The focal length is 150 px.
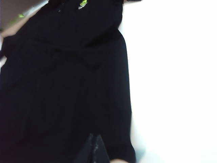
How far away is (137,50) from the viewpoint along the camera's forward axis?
0.934 feet

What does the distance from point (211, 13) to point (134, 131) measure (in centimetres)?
22.5

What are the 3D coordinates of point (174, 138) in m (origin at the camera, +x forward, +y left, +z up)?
(0.189, -0.078, -0.070)

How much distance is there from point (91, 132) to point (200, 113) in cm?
16.0

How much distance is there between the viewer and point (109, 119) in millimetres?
243

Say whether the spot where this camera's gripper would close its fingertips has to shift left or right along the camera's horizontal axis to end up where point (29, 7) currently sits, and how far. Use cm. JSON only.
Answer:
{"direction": "left", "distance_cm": 37.0}

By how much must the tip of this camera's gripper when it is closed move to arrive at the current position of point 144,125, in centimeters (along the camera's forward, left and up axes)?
(11.9, -5.5, -2.4)

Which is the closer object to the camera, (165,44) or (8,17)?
(165,44)

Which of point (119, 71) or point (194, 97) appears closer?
point (194, 97)

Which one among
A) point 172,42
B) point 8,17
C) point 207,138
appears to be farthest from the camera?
point 8,17

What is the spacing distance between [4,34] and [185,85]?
863 mm

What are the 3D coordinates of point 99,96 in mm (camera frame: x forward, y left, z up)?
(275, 19, -28)

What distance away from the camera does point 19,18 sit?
777mm

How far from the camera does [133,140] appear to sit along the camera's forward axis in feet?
0.697

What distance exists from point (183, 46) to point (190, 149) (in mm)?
150

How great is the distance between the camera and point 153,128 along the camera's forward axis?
0.206 metres

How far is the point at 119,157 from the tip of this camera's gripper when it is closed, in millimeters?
131

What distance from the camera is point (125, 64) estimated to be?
284 mm

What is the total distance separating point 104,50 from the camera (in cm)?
32.4

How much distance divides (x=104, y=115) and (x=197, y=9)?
0.788 ft

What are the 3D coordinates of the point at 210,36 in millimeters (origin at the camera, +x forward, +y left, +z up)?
(230, -148, 66)

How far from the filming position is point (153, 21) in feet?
1.000

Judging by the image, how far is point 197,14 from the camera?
0.261 meters

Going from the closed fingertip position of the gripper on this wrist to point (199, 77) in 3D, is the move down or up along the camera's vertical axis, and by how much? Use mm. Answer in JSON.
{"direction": "up", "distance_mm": 42}

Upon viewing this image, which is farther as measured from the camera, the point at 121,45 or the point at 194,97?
the point at 121,45

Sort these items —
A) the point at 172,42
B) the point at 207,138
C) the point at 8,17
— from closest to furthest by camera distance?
1. the point at 207,138
2. the point at 172,42
3. the point at 8,17

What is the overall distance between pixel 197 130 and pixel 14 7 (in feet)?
2.852
